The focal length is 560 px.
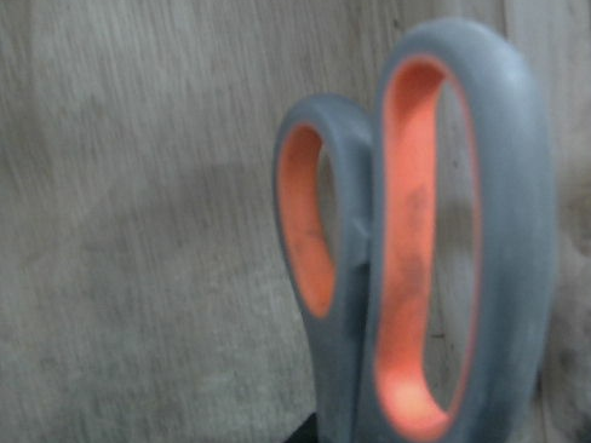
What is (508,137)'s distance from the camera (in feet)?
0.206

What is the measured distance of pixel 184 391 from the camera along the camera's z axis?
0.162 m

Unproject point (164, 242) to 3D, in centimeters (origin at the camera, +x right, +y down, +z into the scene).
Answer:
(-3.7, 0.6, 15.7)

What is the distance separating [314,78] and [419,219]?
82mm

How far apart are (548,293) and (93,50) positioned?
5.13 inches

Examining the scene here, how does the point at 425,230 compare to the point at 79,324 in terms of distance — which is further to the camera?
the point at 79,324

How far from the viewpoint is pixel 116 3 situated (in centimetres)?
14.9

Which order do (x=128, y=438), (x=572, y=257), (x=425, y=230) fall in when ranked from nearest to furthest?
(x=425, y=230) < (x=572, y=257) < (x=128, y=438)

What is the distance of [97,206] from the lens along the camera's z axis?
0.154 meters

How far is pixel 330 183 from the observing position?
6.02 inches

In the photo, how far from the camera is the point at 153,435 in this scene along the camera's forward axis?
0.162 m

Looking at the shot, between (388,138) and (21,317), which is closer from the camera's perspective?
(388,138)

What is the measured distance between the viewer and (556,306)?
12.0 centimetres

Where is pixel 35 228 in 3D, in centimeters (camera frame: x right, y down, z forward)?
(-7.1, 0.2, 15.3)

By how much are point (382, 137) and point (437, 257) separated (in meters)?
0.076

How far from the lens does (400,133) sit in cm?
8.4

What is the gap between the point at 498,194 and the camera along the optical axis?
63mm

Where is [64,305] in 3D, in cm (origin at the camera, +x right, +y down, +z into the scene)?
(-6.4, 2.3, 15.6)

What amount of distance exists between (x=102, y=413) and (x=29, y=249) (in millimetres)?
51

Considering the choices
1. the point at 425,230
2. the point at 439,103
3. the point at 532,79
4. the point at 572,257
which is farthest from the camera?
the point at 439,103

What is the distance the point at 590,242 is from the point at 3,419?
157 mm

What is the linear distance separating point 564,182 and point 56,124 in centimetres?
12.4

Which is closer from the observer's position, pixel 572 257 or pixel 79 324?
pixel 572 257
